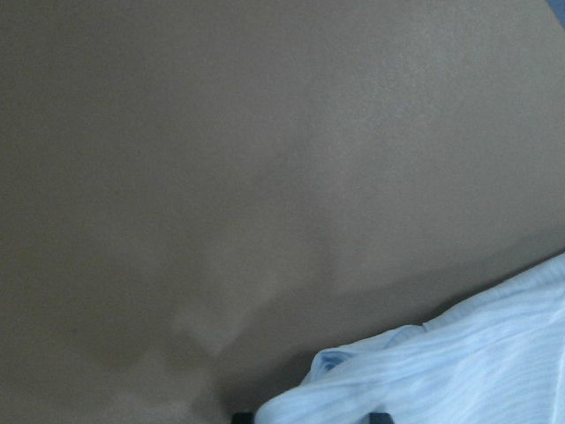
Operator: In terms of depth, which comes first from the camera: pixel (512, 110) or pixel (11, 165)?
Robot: pixel (11, 165)
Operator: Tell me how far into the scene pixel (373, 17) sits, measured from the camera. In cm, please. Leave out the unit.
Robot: 16.6
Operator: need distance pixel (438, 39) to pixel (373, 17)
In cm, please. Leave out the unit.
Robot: 3.3
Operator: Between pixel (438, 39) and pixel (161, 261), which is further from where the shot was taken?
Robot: pixel (438, 39)
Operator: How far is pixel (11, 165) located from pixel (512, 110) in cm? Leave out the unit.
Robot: 21.0
